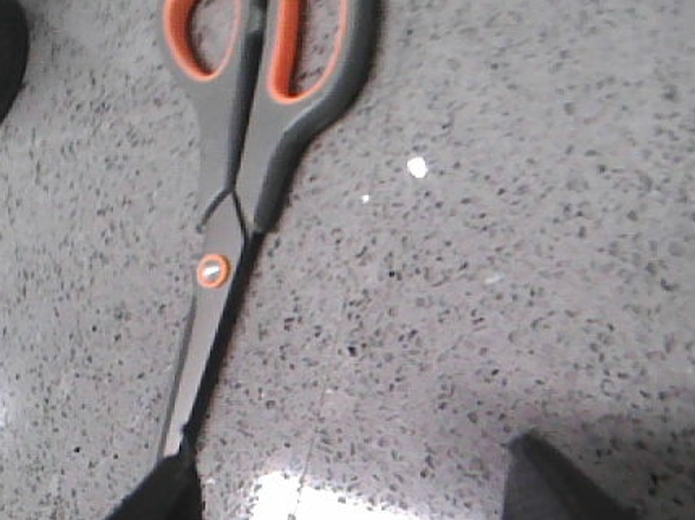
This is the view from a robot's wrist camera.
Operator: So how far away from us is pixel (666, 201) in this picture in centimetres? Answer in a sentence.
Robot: Its depth is about 19.4 cm.
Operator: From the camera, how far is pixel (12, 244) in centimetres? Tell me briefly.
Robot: Looks like 28.8 cm.
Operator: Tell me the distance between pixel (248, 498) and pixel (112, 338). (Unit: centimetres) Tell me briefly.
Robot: Approximately 7.3 cm.
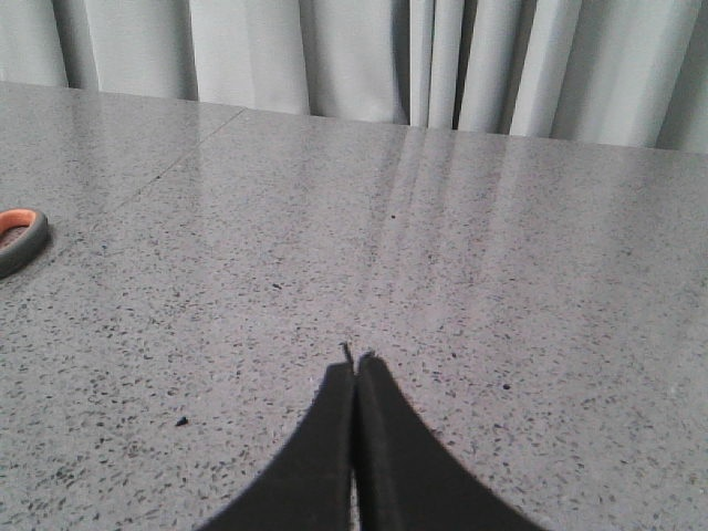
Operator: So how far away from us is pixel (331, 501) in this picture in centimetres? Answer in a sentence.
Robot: Its depth is about 6.6 cm.
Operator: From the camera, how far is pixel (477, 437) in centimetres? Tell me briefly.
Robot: Looks like 20.5 cm.
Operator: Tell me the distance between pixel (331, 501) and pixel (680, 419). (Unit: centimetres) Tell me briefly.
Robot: Approximately 20.8 cm.
